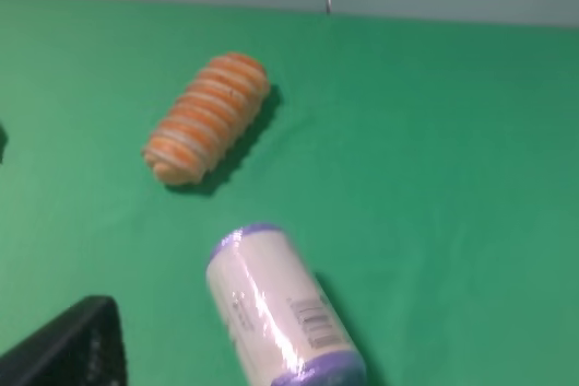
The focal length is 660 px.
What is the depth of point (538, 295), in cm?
46.1
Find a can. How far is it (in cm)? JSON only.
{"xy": [302, 362], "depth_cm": 35.8}
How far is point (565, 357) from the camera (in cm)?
42.8
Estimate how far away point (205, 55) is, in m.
0.650
